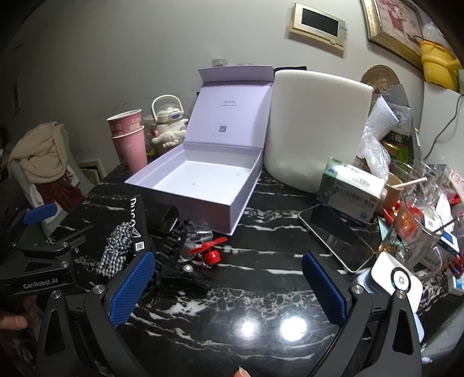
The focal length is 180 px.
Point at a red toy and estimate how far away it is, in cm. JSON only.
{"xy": [211, 257], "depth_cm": 21.9}
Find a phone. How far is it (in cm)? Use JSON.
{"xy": [348, 248], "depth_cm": 22.8}
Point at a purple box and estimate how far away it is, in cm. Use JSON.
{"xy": [208, 176], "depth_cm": 41.9}
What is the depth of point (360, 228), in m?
0.26
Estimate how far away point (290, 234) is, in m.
0.27
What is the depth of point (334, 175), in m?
0.27
